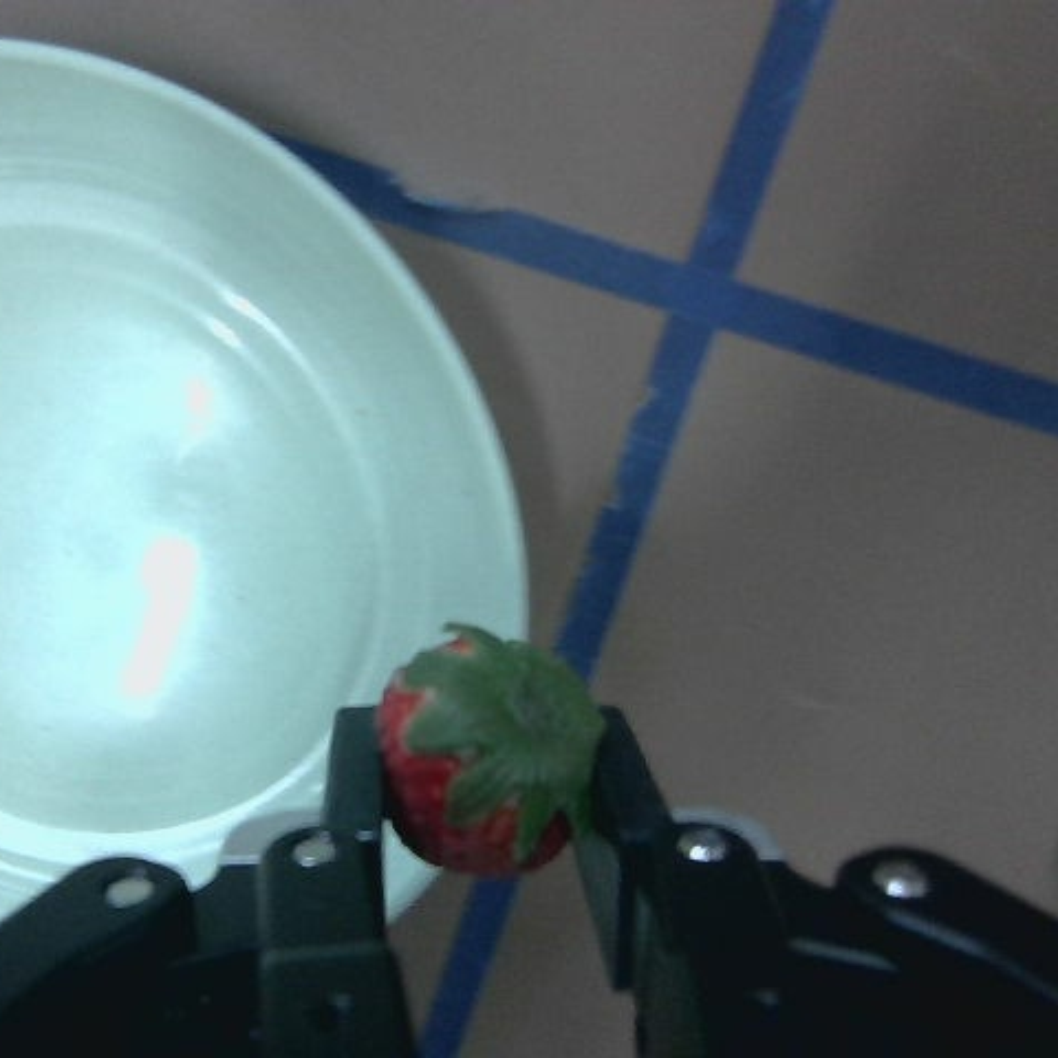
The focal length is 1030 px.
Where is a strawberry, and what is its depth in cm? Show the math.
Location: (490, 728)
Edge pixels: (465, 872), (502, 639)
Apparent size = sqrt((502 - 465)^2 + (872 - 639)^2) = 236 px
Real size ≈ 3.0 cm
Depth = focal length * real size / apparent size = 1030 * 3.0 / 236 = 13.1 cm
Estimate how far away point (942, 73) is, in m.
0.187
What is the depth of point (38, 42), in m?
0.203
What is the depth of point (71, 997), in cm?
9.3
